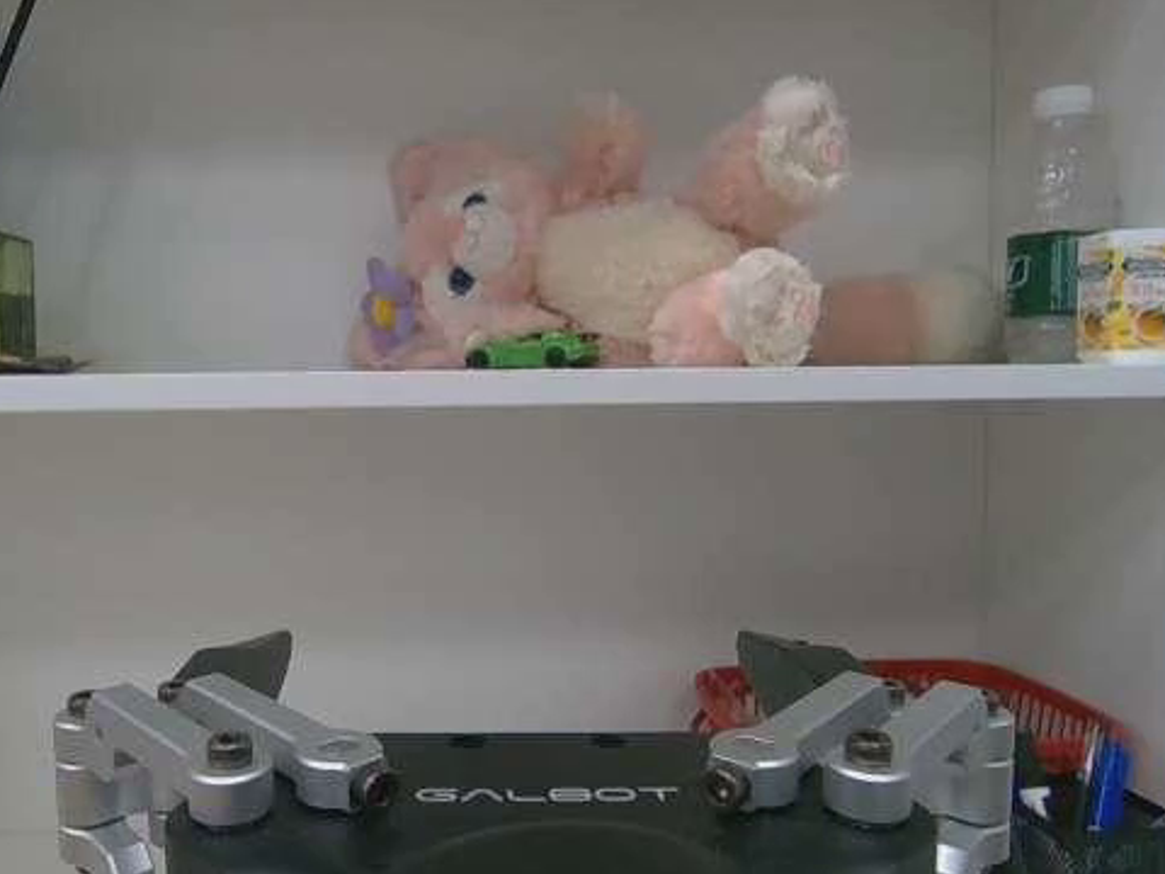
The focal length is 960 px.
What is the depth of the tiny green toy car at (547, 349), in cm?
57.9
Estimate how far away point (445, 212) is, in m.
0.637
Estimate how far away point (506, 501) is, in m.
0.731
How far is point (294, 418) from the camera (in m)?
0.718
